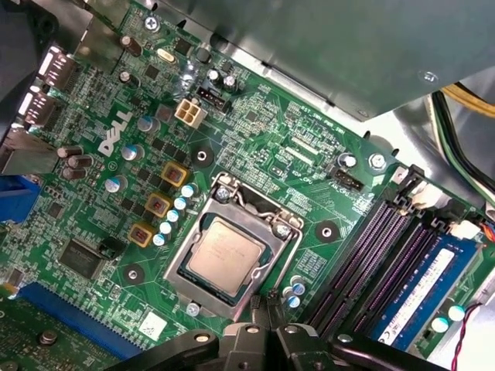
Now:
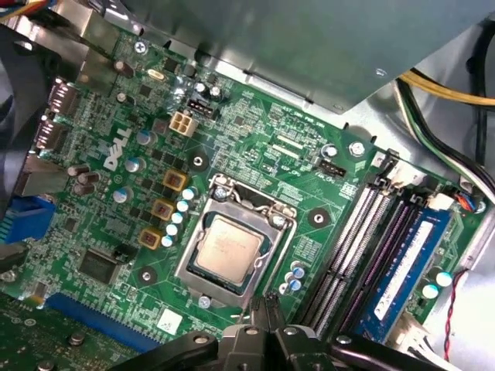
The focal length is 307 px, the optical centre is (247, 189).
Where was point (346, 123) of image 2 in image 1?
[368, 131]
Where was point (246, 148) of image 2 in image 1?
[256, 148]
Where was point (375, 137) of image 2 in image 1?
[397, 150]
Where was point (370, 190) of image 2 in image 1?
[387, 208]
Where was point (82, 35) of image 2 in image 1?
[87, 1]
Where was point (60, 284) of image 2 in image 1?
[38, 274]
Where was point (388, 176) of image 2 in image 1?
[409, 195]
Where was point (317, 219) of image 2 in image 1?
[325, 233]
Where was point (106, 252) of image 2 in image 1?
[91, 244]
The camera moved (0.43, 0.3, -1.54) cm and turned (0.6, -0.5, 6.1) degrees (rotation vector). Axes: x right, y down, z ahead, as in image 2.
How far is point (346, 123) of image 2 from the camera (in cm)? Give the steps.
Match in image 1: (368, 131)
Lens distortion: small
Without the rotation = (368, 131) rotated by (-0.6, 0.5, -6.1) degrees = (364, 121)
Shift in x = 364 - 346 = 18 px
Pixels from centre = 364 - 247 = 117 px
Depth = (focal length × move right - pixels from centre × move ahead) / shift = (307 × 0.43 - 117 × (-1.54)) / 18 = (132.01 - (-180.18)) / 18 = 312.19 / 18 = 17.3 cm
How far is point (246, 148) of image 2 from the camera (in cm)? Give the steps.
Match in image 1: (256, 148)
Lens distortion: small
Without the rotation = (256, 148) rotated by (-0.6, 0.5, -6.1) degrees = (254, 150)
Shift in x = 254 - 246 = 8 px, too small to triangulate
Depth by eye ≈ 17.2 cm
